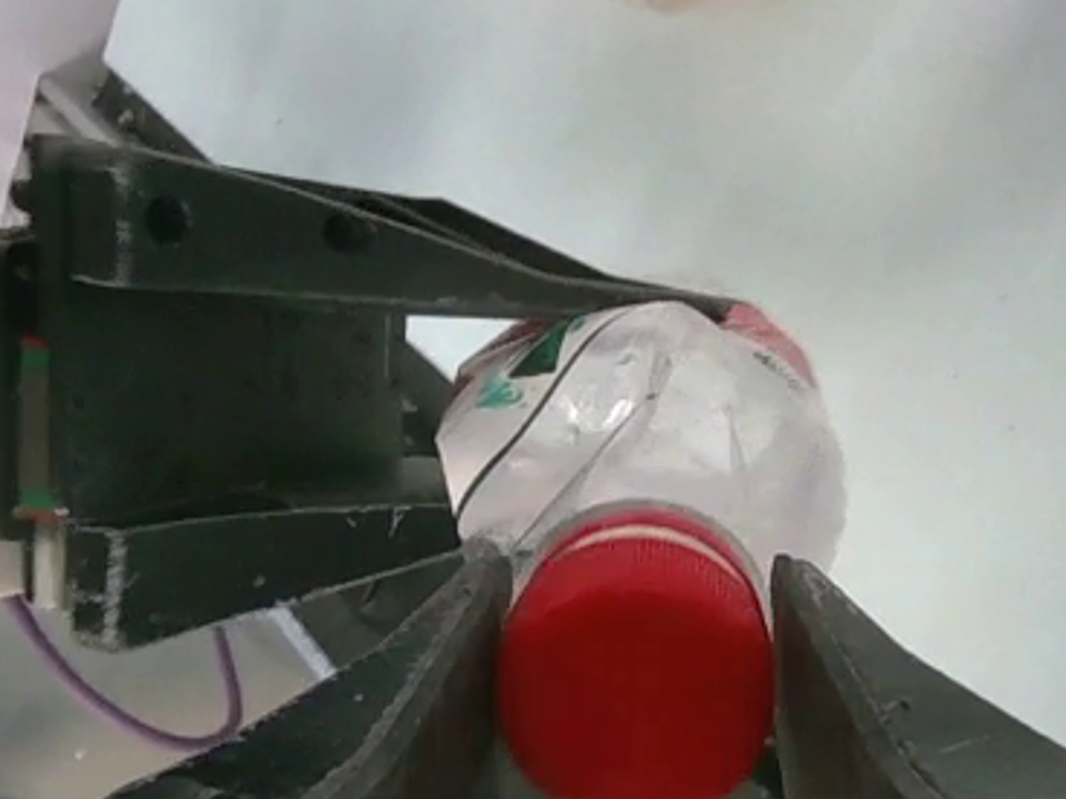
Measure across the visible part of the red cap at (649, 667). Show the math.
Physical size ≈ 3.0 cm
Edges: (499, 667), (771, 667)
Size in the image = 771 - 499 = 272 px
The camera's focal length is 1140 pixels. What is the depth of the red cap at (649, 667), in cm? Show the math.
Depth = focal length · physical size / size in the image = 1140 · 3.0 / 272 = 12.6 cm
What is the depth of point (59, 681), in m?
0.688
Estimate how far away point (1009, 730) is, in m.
0.089
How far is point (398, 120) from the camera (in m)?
0.492
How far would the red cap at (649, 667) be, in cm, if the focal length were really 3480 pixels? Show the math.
Depth = focal length · physical size / size in the image = 3480 · 3.0 / 272 = 38.4 cm
